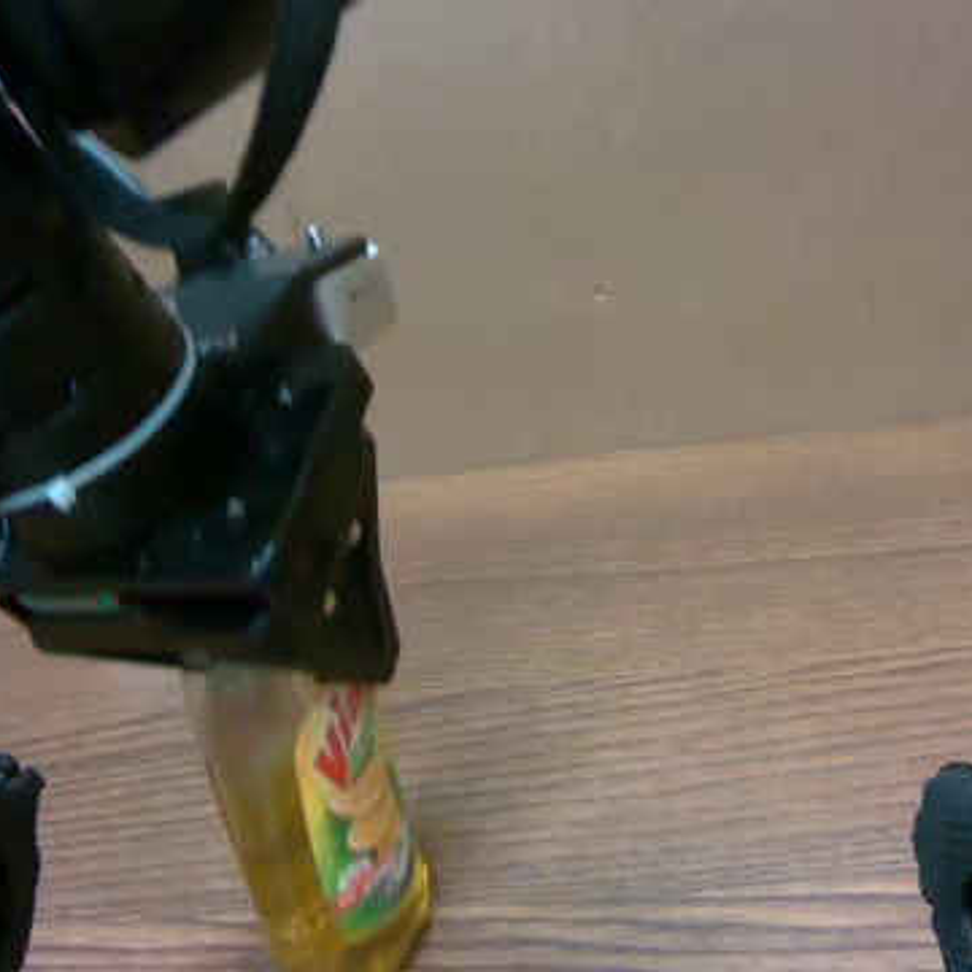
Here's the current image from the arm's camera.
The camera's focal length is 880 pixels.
Operator: What is the forward (approach-axis) distance from the jaw tips to the yellow bottle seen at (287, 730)?
[a] 11.4 cm
[b] 16.4 cm
Robot: [a]
Operator: The yellow bottle sideways from the fingers: how far?
[a] right 5.8 cm
[b] left 5.8 cm
Robot: [b]
